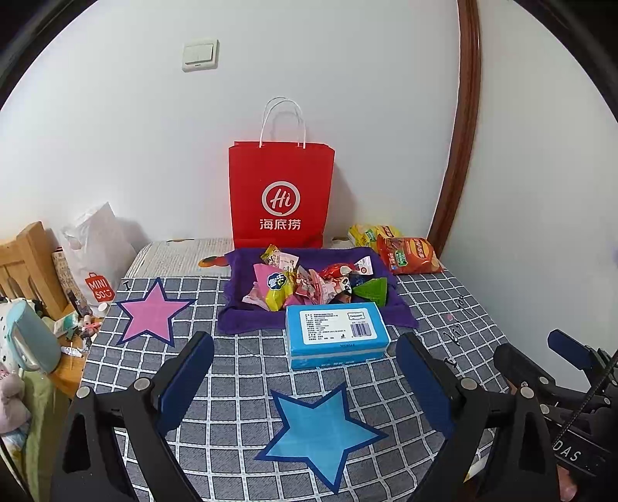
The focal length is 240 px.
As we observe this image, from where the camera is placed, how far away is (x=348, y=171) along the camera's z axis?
2.051ft

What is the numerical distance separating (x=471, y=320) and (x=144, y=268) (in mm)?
812

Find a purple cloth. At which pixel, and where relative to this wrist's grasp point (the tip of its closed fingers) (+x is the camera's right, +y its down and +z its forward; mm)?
[240,321], offset (-111, 55, 260)

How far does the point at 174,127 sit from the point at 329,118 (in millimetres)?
398

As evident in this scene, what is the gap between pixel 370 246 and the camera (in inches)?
24.50

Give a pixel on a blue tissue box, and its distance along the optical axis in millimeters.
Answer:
(336,334), 344 millimeters

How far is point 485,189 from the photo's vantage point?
0.561 metres

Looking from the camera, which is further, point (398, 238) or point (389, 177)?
point (389, 177)

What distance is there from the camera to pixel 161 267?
51.5 cm

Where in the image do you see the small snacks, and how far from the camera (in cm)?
(305, 284), 46.3 cm

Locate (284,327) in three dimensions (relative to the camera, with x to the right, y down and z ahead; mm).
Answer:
(-36, 105, 413)

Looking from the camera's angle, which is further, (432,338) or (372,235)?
(372,235)

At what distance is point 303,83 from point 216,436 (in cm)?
71.9

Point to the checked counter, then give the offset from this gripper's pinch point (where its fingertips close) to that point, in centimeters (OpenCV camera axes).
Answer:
[425, 309], offset (27.1, 5.7, 35.0)

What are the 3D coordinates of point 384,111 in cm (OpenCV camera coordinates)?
(22.1, -43.9, 52.9)

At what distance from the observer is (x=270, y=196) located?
1.649 feet

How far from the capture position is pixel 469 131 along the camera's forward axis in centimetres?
54.4

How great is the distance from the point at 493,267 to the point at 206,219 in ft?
2.876

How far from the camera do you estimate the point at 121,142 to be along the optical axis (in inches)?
16.65

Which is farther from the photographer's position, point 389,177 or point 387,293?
point 389,177

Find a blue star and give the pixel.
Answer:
(321, 436)

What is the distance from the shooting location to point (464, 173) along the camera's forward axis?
0.625 metres

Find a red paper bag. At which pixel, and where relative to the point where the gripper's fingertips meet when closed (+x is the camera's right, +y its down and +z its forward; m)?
[281, 193], offset (-0.052, -0.199, 0.372)
